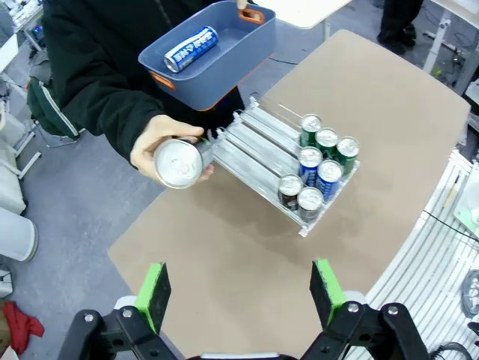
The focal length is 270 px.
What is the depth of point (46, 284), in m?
1.675
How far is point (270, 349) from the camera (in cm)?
55.3
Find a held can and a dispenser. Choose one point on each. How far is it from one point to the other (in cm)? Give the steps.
Held can: pixel (178, 162), depth: about 28.3 cm
Dispenser: pixel (254, 143), depth: about 77.0 cm
Difference in the image plane: about 14.0 cm
Depth difference = 77.0 - 28.3 = 48.7 cm
Distance = sqrt(difference in the image plane^2 + depth difference^2) = sqrt(14.0^2 + 48.7^2) = 50.7 cm
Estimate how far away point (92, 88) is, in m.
0.478
